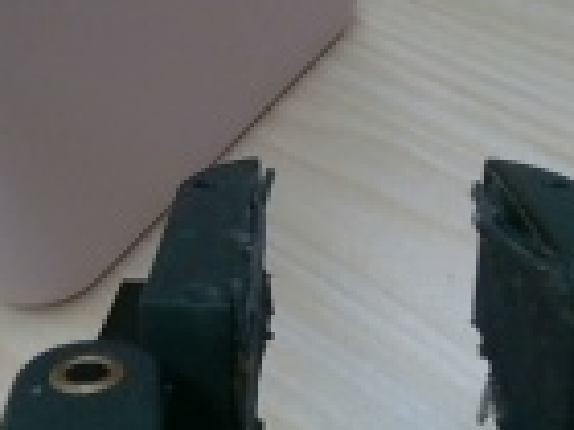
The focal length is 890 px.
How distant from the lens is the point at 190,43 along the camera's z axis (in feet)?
0.686

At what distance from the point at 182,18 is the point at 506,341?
130 millimetres

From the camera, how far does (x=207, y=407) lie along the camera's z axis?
0.081m

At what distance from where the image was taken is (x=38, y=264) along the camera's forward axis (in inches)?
8.06

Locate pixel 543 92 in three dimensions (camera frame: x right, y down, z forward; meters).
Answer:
(0.074, -0.035, 0.254)

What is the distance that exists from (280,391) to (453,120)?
95 mm

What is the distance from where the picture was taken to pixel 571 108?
0.820ft

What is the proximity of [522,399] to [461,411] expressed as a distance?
10.8 cm

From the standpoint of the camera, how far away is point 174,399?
0.264ft

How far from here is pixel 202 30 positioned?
21.0 centimetres

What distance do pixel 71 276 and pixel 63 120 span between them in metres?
0.044

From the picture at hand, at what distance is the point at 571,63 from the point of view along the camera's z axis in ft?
0.855

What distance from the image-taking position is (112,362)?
7.5cm

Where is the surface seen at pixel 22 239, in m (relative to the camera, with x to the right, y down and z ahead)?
(-0.058, 0.005, 0.198)

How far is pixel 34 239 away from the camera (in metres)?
0.199

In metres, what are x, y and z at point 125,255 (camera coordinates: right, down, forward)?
(-0.041, 0.010, 0.228)

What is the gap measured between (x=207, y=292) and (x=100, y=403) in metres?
0.014
